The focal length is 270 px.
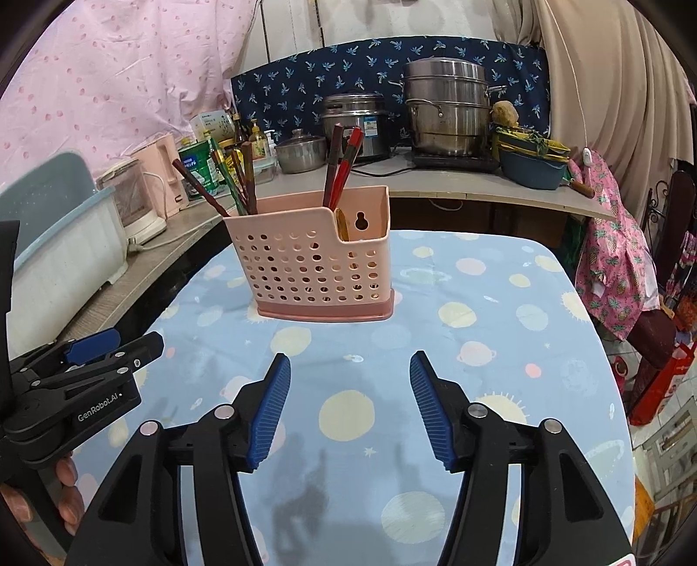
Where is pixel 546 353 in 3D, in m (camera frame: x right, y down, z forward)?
(0.220, 0.068, 0.238)

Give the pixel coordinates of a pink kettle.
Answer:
(159, 174)

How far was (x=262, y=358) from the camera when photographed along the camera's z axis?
0.297m

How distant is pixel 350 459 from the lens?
19.6 cm

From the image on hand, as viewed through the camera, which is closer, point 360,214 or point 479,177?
point 360,214

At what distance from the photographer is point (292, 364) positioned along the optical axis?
0.932 ft

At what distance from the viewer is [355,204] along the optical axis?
0.985 feet

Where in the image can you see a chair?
(651, 338)

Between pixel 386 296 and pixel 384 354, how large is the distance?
0.069 meters

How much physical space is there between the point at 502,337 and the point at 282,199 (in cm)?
30.8

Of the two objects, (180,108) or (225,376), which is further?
(180,108)

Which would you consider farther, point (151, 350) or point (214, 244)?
point (214, 244)

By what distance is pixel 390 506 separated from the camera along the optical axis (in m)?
0.159

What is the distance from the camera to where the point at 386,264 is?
28.7 centimetres

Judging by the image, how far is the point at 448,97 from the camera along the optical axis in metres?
0.588

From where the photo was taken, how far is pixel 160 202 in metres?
0.596

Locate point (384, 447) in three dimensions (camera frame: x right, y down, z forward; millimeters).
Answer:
(28, 132, 201)

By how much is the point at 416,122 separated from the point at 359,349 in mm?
748

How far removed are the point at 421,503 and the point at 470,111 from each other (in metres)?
0.873
